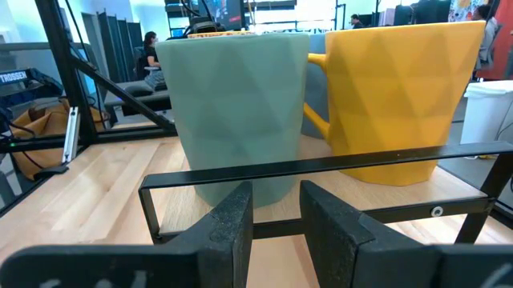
Lining my fingers up with the orange-yellow mug takes a sideways move of 7 centimetres right.
Depth-wise, along the approach, the orange-yellow mug lies in front of the fingers by 7 centimetres.
